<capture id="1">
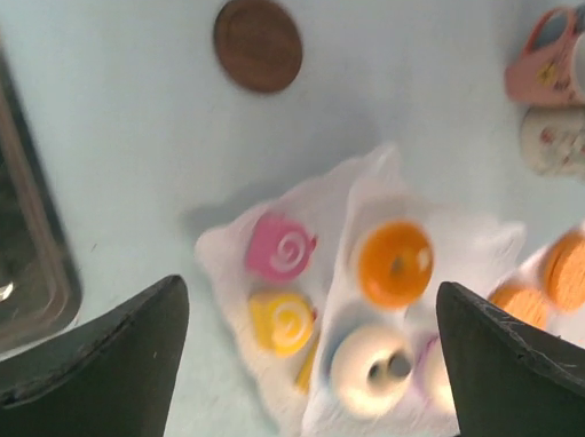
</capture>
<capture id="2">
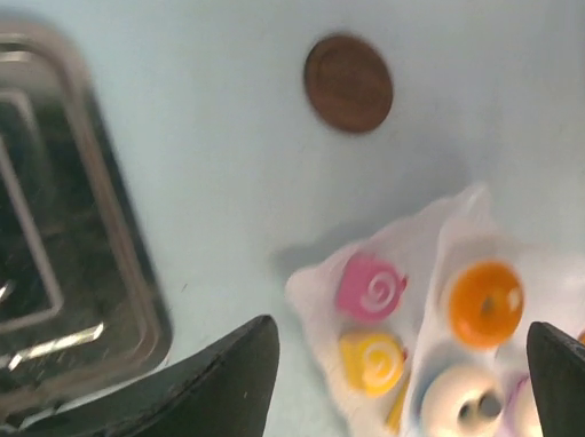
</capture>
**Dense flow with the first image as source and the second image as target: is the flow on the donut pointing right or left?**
right

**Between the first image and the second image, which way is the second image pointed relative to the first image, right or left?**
left

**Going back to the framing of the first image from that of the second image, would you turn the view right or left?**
right

